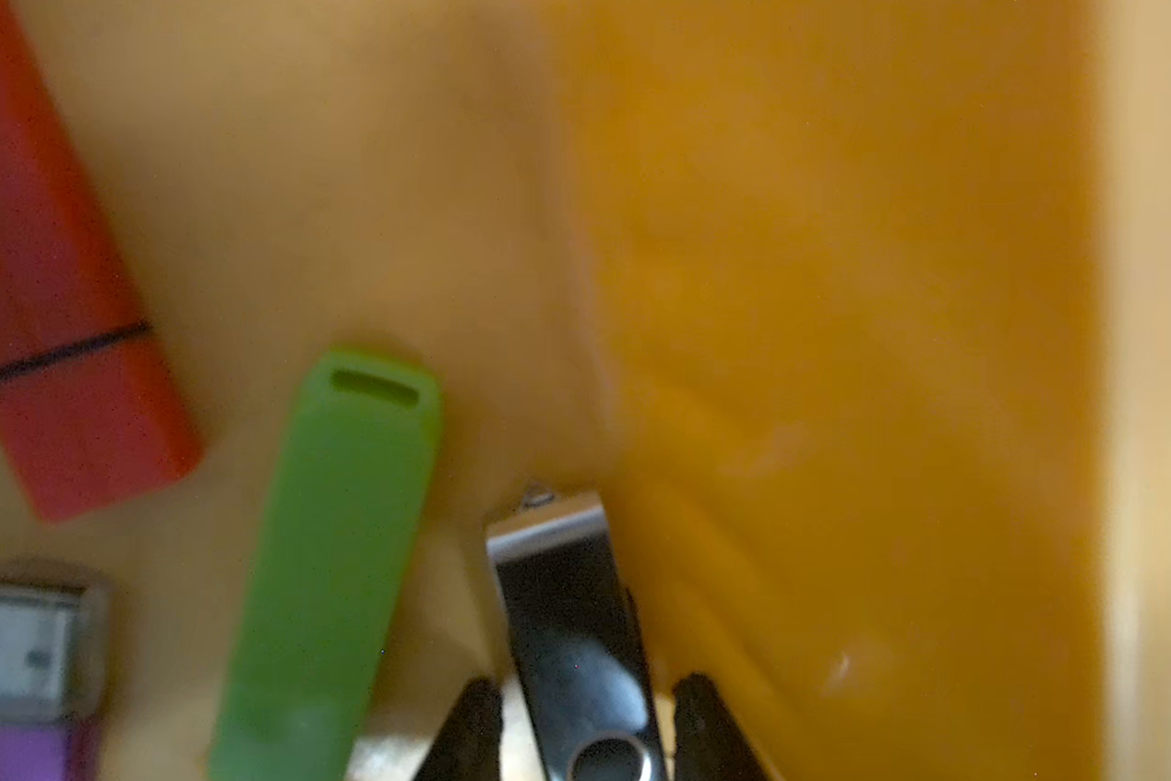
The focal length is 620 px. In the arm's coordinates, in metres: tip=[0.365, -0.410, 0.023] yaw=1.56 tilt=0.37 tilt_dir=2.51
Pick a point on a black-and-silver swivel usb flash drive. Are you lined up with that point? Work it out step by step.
Black-and-silver swivel usb flash drive: at (573, 642)
Going straight down, the gripper lands at: (608, 703)
Error right in the picture ≈ -0.006 m
Error up in the picture ≈ 0.014 m
Picture right, in the arm's axes = (cos(yaw), sin(yaw)) = (cos(1.56), sin(1.56)) = (0.011, 1.000)
Picture up, in the arm's axes = (-sin(yaw), cos(yaw)) = (-1.000, 0.011)
Move = error right × picture right + error up × picture up = -0.006 × (0.011, 1.000) + 0.014 × (-1.000, 0.011) = (-0.014, -0.006) m
Goal = tip + move = (0.365, -0.410) + (-0.014, -0.006) = (0.351, -0.416) m
Distance to move = √((-0.014)² + (-0.006)²) = 0.015 m
Lined up (within 0.02 m)? 0.015 < 0.02, so yes
